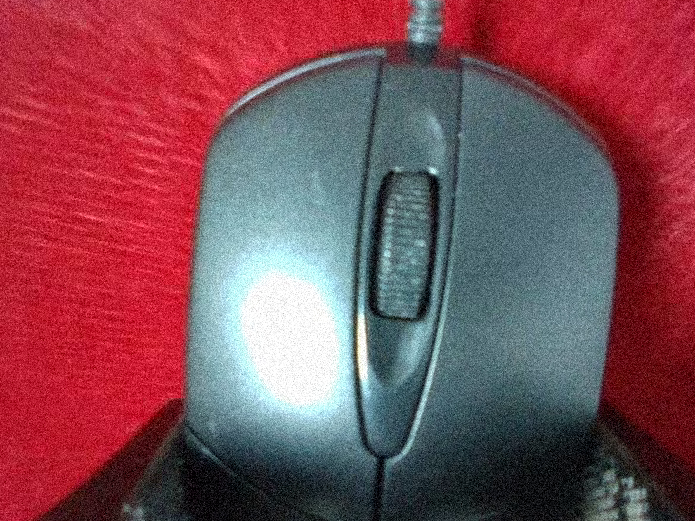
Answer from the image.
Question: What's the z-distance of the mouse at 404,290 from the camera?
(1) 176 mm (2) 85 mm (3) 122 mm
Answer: (2) 85 mm

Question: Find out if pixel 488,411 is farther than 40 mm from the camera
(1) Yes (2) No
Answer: (1) Yes

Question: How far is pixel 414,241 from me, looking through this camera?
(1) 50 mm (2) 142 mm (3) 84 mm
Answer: (3) 84 mm

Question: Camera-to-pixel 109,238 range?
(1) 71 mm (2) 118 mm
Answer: (2) 118 mm

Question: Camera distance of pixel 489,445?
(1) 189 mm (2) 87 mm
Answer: (2) 87 mm

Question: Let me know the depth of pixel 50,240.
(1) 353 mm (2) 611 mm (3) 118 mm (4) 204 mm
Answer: (3) 118 mm

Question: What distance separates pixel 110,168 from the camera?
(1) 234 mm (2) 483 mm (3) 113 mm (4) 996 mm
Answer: (3) 113 mm

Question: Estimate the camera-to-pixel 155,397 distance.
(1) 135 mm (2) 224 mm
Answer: (1) 135 mm

